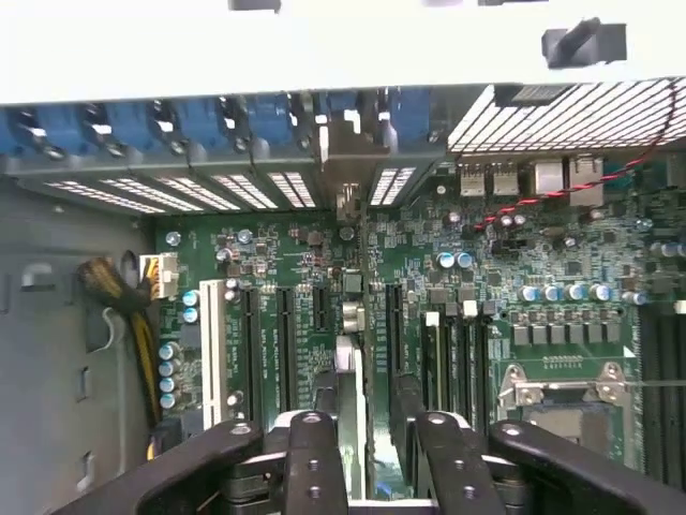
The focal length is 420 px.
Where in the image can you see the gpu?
(356,412)

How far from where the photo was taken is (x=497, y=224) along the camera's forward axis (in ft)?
0.784

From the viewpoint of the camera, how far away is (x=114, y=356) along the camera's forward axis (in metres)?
0.211

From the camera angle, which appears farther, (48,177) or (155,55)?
(48,177)

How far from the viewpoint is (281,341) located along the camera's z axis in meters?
0.239

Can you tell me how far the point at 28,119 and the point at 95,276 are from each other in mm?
70

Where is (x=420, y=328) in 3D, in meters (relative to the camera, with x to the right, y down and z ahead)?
(0.045, 0.038, 0.240)

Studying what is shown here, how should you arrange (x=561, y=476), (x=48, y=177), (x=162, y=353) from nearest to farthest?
(x=561, y=476) → (x=48, y=177) → (x=162, y=353)

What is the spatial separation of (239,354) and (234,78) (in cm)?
17.8

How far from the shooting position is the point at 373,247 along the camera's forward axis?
24.3 cm

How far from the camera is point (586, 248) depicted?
0.790 ft

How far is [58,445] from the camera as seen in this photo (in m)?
0.169

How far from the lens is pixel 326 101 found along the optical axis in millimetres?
129

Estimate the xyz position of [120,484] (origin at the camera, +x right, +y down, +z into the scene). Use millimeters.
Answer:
(-41, 41, 78)

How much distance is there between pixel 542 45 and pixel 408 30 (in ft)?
0.099

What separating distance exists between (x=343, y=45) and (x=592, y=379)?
0.766 feet

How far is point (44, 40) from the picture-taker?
9.3 cm

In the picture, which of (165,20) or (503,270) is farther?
(503,270)

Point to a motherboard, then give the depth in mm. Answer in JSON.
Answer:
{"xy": [291, 311], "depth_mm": 240}
